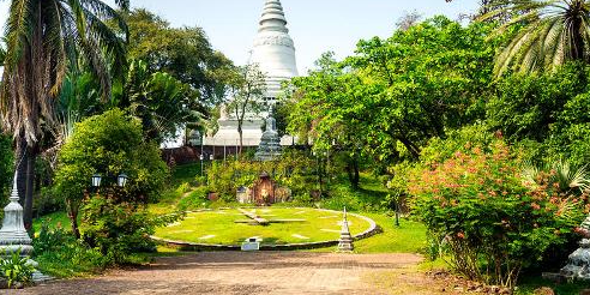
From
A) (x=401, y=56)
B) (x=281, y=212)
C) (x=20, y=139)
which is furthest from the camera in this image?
(x=281, y=212)

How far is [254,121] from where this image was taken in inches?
2174

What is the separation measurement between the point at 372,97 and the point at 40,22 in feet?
36.7

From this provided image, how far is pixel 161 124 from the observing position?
38140mm

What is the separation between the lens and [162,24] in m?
49.3

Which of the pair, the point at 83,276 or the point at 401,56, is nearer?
the point at 83,276

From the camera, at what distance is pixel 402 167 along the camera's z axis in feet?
66.1

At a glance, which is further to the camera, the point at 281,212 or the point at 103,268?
the point at 281,212

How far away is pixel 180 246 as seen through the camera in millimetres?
25323

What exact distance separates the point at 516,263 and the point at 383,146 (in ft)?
43.7

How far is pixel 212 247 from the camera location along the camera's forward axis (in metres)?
24.9

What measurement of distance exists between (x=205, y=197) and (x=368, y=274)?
2415cm

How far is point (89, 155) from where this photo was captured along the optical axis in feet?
60.5

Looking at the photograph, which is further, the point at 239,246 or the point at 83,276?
the point at 239,246

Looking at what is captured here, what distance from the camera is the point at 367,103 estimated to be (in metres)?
20.5

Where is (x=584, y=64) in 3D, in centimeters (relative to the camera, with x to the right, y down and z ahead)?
(782, -225, 1611)

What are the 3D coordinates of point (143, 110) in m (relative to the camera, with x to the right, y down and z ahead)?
(-9.38, -2.26, 35.83)

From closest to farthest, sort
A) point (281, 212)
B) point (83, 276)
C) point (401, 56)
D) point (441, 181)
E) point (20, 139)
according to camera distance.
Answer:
point (441, 181), point (83, 276), point (20, 139), point (401, 56), point (281, 212)

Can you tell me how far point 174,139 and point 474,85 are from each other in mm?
31842

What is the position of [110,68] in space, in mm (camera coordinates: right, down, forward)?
(-6877, -2934, 21578)

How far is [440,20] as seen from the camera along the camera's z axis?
22956mm

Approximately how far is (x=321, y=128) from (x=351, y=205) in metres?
14.7

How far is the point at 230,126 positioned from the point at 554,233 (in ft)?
152
